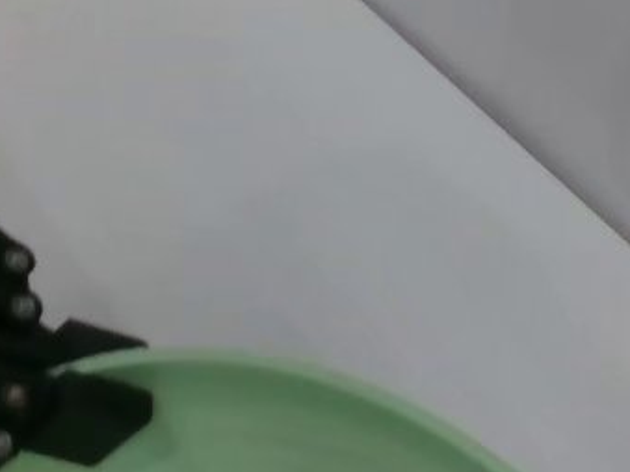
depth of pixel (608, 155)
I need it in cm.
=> ~45.6 cm
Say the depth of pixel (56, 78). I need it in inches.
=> ~19.6 in
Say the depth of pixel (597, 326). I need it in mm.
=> ~431 mm
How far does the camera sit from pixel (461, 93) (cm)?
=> ~51.3 cm
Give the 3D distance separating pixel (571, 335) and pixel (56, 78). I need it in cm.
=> ~24.7 cm
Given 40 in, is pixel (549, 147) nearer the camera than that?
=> yes
